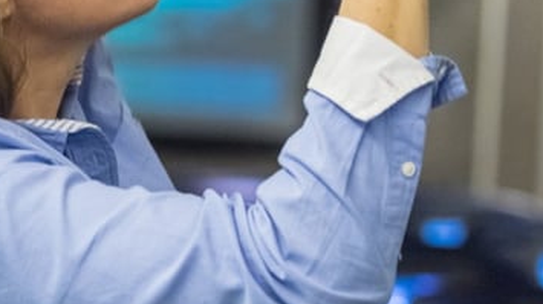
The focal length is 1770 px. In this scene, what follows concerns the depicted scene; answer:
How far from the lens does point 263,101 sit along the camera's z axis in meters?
7.99

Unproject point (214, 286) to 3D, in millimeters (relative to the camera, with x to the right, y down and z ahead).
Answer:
(-43, 103, 1360)

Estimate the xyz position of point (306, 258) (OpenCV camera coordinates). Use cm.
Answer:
(3, 8, 135)

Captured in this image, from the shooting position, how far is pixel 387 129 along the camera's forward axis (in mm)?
1372

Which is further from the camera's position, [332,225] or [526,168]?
[526,168]

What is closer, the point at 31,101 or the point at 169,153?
the point at 31,101

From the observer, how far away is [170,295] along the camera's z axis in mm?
1367

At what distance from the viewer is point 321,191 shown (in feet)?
4.45

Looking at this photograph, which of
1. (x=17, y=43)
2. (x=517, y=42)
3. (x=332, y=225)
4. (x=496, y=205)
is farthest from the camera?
(x=517, y=42)

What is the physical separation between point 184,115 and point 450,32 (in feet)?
5.43

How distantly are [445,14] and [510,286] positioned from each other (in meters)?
3.97

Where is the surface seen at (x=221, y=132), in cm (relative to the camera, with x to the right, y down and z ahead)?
(-23, -9, 796)

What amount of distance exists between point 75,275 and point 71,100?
404 mm

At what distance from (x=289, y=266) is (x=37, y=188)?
0.72 feet

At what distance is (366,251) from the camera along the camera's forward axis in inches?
53.6

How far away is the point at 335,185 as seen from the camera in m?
1.35

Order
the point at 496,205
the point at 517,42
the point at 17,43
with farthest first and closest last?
the point at 517,42 > the point at 496,205 > the point at 17,43

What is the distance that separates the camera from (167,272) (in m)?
1.36

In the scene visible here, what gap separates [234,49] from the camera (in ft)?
25.8

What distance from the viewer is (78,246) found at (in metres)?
1.38

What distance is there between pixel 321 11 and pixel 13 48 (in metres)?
6.37

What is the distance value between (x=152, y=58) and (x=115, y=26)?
6.20 m
